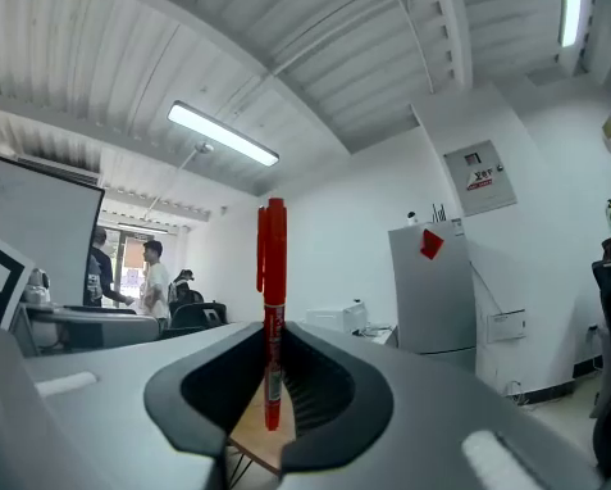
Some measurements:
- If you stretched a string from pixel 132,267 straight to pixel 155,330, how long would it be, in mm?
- Approx. 5369 millimetres
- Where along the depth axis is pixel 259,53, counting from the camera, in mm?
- Approx. 1038 millimetres
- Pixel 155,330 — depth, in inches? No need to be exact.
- Approx. 5 inches
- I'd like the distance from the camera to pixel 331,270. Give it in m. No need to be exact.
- Approx. 2.17 metres
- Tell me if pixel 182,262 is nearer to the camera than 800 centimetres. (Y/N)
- Y
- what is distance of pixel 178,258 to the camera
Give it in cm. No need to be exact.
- Approx. 430 centimetres
